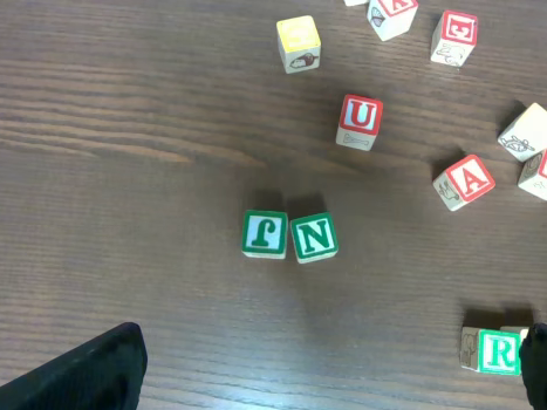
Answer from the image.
Prompt: how wide is the green-lettered cube at column 265, row 223, more than 0.07 m? (yes/no)
Response: no

Prompt: the red-lettered cube at column 463, row 183, width
Response: 0.038 m

Prompt: What is the direct line distance between the green-lettered cube at column 265, row 223 and the red-lettered cube at column 463, row 183?
Response: 0.149 m

